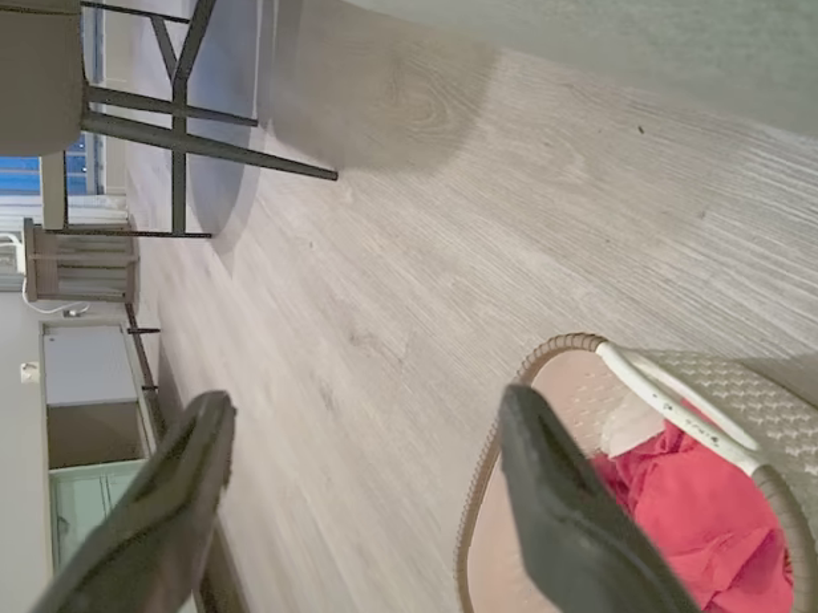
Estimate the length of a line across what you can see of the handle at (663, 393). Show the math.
Actual size ≈ 9.8 cm
Endpoints: (597, 347), (754, 456)
Apparent size = √((754 − 597)² + (456 − 347)²) = 191 px
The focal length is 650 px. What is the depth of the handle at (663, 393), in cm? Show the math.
Distance = focal length × actual size ÷ apparent size = 650 × 9.8 ÷ 191 = 33.4 cm
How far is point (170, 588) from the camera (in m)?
0.080
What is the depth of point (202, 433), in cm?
9.6
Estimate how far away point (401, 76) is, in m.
0.873
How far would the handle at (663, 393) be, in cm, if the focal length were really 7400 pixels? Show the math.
Distance = focal length × actual size ÷ apparent size = 7400 × 9.8 ÷ 191 = 379.7 cm
